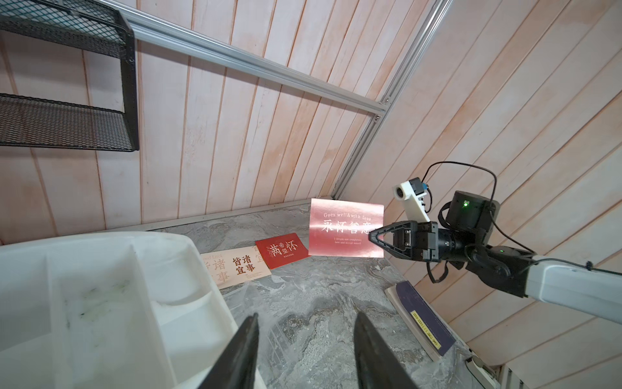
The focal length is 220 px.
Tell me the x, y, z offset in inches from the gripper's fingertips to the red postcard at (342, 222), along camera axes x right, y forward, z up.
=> (2.5, 11.5, 0.5)
